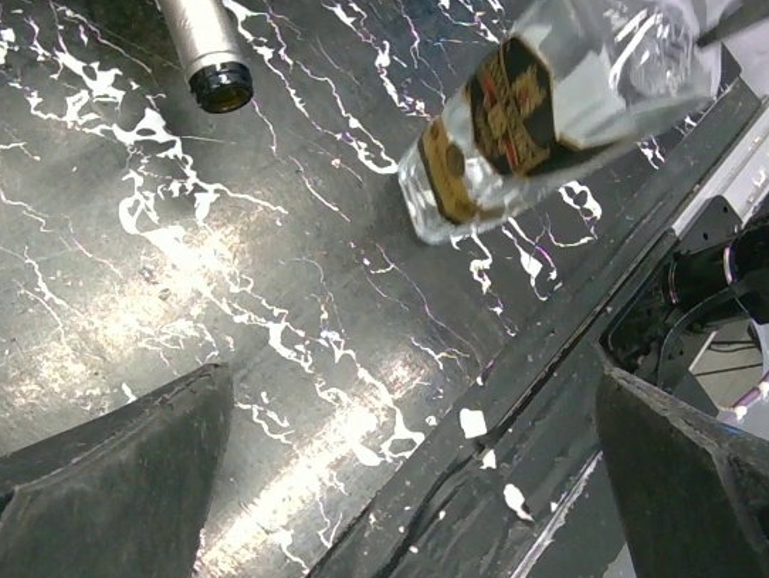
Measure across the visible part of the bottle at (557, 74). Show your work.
Real size ≈ 7.1 cm
Endpoints: (523, 14), (606, 159)
Size in the image = √((606 - 523)² + (159 - 14)²) = 167 px
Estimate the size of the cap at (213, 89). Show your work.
Real size ≈ 2.6 cm
Endpoints: (193, 94), (251, 81)
Size in the image = √((251 - 193)² + (94 - 81)²) = 59 px
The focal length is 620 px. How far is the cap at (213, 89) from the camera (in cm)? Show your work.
Distance = focal length · real size / size in the image = 620 · 2.6 / 59 = 27.3 cm
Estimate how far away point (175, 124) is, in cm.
35.1
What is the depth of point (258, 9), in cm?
38.9
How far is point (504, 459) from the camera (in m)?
0.401
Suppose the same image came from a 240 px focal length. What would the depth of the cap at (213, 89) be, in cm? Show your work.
Distance = focal length · real size / size in the image = 240 · 2.6 / 59 = 10.6 cm
